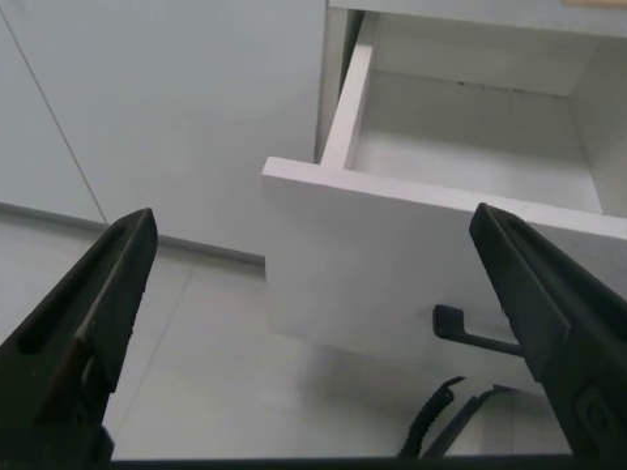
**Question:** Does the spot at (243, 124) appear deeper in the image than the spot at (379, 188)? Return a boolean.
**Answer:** true

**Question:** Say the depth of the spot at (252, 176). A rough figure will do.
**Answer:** 63cm

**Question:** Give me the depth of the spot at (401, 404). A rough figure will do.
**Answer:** 73cm

